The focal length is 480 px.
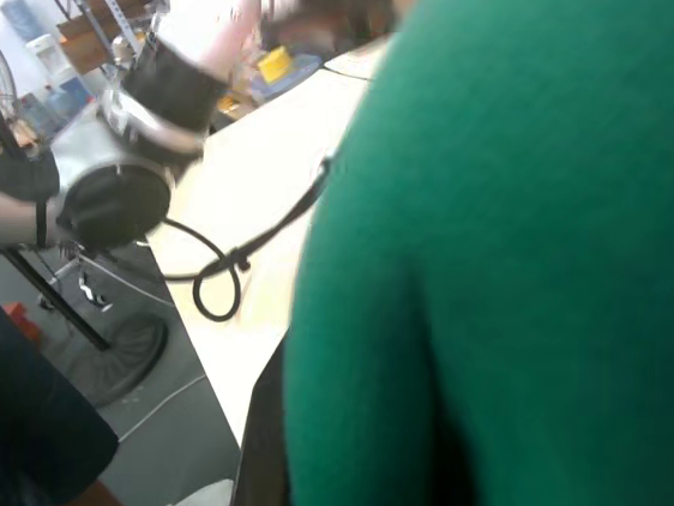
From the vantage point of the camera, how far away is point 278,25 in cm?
25.3

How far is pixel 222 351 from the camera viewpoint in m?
0.374

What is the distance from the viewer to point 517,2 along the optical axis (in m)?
0.051

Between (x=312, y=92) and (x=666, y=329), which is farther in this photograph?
(x=312, y=92)

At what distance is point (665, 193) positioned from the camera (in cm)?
4.8

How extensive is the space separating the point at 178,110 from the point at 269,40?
6.5 centimetres

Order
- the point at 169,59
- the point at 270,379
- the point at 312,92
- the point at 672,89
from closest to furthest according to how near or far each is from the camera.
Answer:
1. the point at 672,89
2. the point at 270,379
3. the point at 169,59
4. the point at 312,92

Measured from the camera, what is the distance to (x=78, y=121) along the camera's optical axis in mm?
275

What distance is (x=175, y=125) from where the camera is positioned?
10.62 inches

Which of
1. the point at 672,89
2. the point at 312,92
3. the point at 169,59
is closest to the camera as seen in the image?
the point at 672,89

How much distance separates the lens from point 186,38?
0.824 feet

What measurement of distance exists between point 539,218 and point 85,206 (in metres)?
0.272

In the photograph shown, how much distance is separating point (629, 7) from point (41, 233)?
0.993 feet

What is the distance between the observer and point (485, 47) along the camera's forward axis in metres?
0.052

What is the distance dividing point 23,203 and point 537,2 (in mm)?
292

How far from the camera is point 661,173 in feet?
0.158

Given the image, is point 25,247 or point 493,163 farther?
point 25,247

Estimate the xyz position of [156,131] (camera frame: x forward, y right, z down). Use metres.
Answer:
(0.267, -0.102, -0.069)

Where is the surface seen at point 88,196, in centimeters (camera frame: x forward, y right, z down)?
(26.4, -13.9, -3.2)

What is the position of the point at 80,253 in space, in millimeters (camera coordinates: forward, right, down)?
(288, -156, 0)

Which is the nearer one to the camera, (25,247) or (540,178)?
(540,178)
